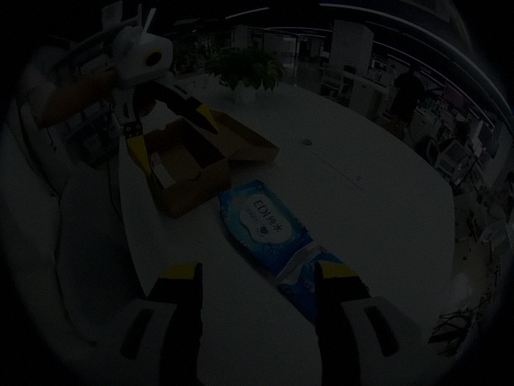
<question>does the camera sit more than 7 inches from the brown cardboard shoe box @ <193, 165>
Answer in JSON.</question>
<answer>{"result": true}</answer>
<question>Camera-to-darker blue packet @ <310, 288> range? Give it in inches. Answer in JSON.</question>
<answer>{"result_in": 8.5}</answer>
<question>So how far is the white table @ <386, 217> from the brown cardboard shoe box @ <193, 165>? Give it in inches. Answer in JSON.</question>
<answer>{"result_in": 21.6}</answer>
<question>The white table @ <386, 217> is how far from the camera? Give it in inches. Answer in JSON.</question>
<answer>{"result_in": 13.6}</answer>
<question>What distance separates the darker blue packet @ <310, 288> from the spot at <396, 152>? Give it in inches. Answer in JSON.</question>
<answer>{"result_in": 28.6}</answer>
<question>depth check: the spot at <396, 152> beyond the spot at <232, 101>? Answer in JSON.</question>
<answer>{"result": false}</answer>
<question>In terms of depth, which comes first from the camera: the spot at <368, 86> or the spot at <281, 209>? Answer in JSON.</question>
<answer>{"result": "spot at <281, 209>"}</answer>
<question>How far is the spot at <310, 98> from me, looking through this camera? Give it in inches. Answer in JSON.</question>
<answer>{"result_in": 35.1}</answer>
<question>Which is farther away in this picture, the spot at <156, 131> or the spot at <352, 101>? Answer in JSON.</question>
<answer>{"result": "spot at <352, 101>"}</answer>
